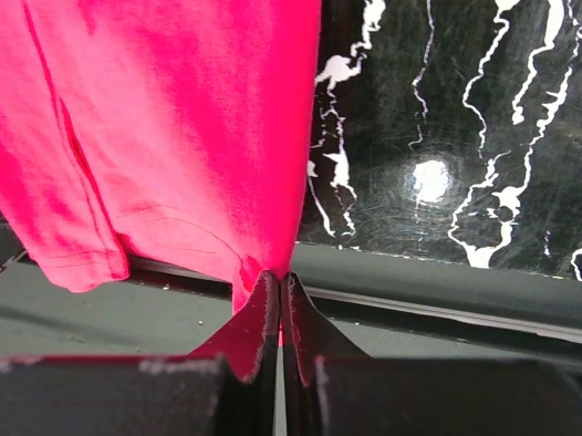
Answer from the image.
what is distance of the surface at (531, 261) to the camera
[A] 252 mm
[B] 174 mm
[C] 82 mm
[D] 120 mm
B

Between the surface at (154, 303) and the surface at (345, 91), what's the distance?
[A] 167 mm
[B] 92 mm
A

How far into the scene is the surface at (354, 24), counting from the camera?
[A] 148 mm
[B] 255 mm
A

